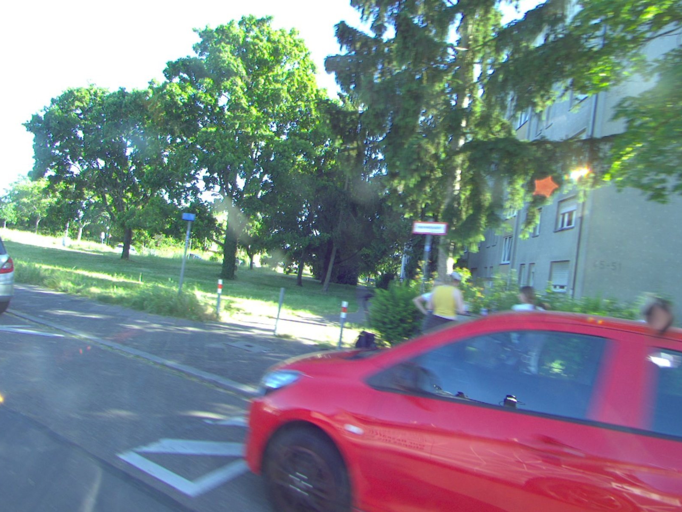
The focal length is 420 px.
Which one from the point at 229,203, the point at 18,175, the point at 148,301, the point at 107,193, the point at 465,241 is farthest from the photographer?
the point at 18,175

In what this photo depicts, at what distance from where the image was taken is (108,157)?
33.5 m

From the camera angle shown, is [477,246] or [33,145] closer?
[477,246]

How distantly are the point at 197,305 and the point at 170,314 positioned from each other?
2.03 feet

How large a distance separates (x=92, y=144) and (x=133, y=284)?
19.2 meters

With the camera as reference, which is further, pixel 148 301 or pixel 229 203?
pixel 229 203

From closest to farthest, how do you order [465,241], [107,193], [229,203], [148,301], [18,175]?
1. [465,241]
2. [148,301]
3. [229,203]
4. [107,193]
5. [18,175]

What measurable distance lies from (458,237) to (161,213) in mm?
19108

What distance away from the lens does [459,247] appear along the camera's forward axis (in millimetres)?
9119

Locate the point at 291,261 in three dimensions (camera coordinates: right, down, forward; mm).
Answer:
(-5344, 597, 45248)

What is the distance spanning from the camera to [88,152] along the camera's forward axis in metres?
30.5

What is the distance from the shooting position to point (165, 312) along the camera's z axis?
9290 mm

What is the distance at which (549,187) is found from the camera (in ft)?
27.7

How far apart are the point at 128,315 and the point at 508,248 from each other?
72.6 feet

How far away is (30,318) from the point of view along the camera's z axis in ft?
24.2

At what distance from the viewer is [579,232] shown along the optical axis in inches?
665

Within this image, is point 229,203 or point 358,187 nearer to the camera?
point 229,203

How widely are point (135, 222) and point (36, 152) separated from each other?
10.2 metres

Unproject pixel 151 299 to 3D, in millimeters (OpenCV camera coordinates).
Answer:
(-4410, 980, 9601)

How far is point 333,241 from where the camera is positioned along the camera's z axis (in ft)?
92.7

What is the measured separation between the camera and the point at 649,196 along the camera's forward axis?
6482 mm

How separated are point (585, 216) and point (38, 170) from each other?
1320 inches

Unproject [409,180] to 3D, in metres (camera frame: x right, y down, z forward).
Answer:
(1.32, -1.41, 8.24)
